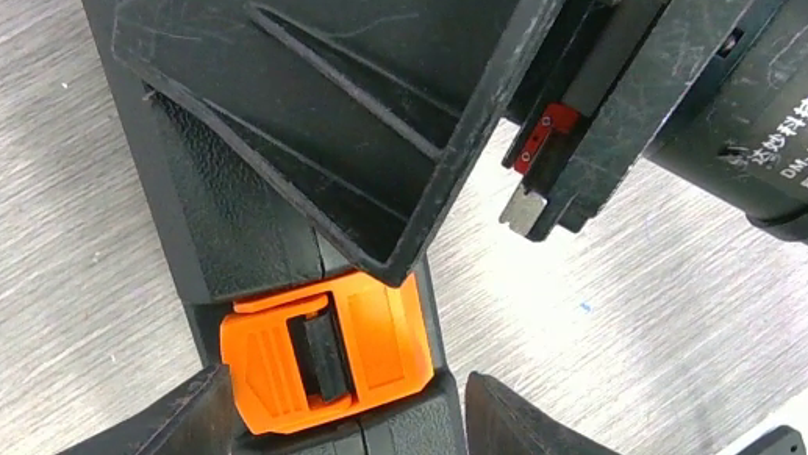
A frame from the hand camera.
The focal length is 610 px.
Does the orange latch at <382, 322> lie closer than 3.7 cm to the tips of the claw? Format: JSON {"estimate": true}
